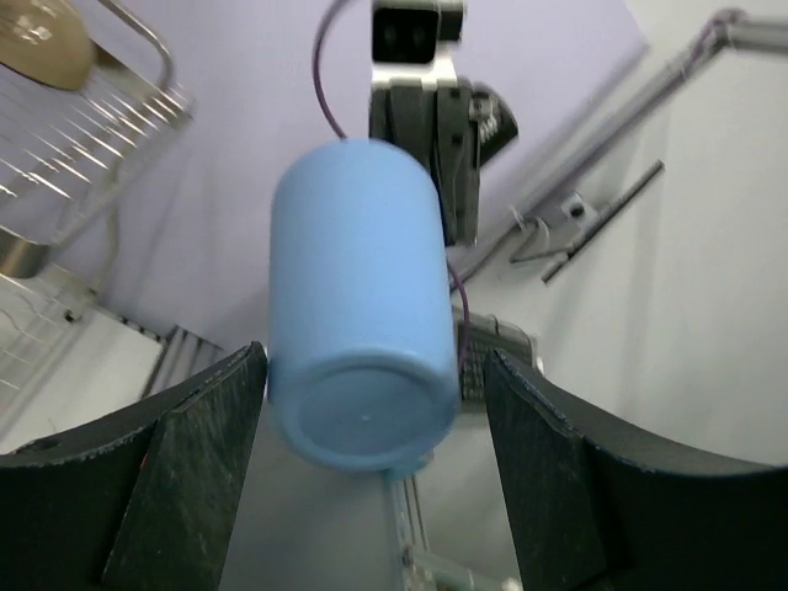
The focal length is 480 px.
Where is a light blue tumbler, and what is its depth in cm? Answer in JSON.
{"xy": [365, 384], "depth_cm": 14.4}
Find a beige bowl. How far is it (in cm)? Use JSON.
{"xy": [44, 40], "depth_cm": 42.5}
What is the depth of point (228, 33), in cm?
62.6
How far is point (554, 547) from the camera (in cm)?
8.7
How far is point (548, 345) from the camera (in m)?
1.10
